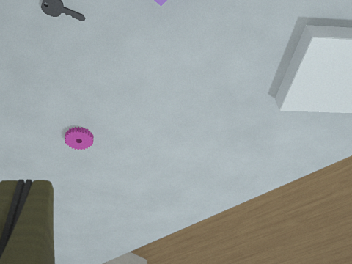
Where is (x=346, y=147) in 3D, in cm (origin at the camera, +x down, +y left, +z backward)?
(2.2, -23.4, -53.9)

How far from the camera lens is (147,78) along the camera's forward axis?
421mm

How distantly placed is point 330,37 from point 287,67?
60 mm

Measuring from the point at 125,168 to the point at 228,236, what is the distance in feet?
7.379

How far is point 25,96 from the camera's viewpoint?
1.394ft

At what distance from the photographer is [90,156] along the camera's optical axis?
0.511 meters

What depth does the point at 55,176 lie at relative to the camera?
537 mm

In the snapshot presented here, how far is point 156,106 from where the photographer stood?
0.453m

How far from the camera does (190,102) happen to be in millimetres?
453

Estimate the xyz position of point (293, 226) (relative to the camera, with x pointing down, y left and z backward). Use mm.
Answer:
(635, -781, -2602)

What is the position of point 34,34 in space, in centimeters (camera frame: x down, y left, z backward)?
(-9.5, 13.8, -36.8)

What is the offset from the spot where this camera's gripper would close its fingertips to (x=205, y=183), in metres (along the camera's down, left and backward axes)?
(0.060, -0.093, -0.452)

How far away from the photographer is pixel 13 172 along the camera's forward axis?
0.523 metres

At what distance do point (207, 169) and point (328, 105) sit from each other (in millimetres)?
187

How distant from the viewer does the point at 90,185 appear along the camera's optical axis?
22.01 inches

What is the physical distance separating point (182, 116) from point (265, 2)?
165 mm

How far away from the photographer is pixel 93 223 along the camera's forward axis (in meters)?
0.640

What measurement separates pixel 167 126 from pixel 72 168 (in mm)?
153

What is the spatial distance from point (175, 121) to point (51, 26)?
0.611 feet
